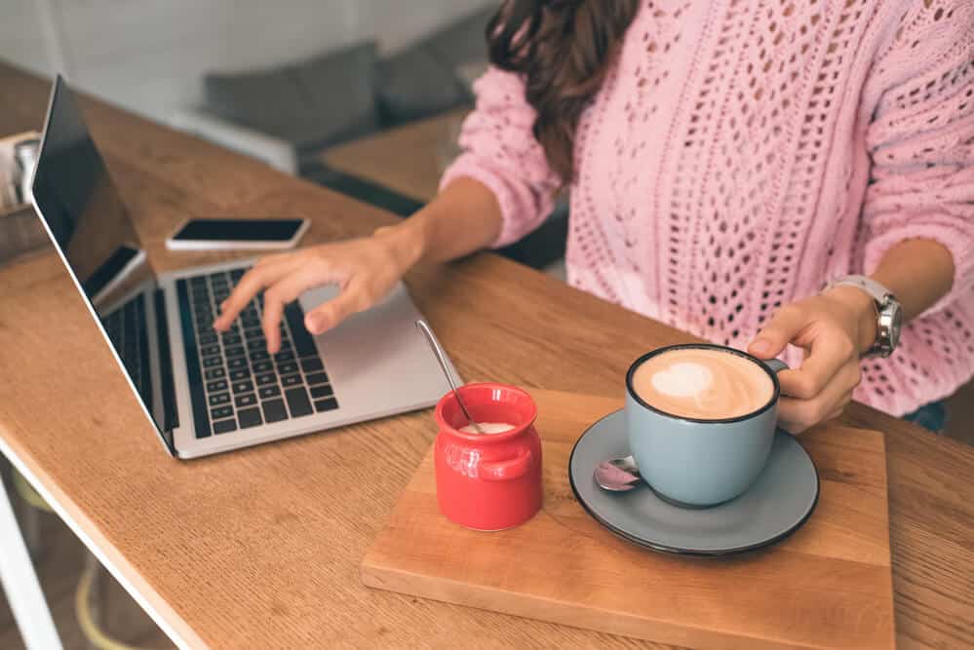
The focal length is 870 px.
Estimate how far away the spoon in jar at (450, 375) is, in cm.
66.4
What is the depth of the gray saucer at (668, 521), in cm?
61.1
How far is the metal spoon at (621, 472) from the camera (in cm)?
63.3
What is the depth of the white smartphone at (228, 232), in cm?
114.7
